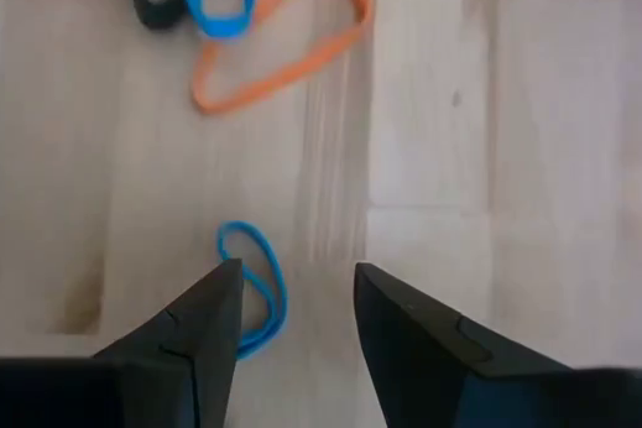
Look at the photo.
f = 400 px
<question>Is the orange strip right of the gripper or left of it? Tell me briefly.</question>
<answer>To reach the orange strip, the hand has to go right.</answer>
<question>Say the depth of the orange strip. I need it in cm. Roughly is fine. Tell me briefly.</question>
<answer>From the viewpoint of this photo, the orange strip is 15 centimeters away.</answer>
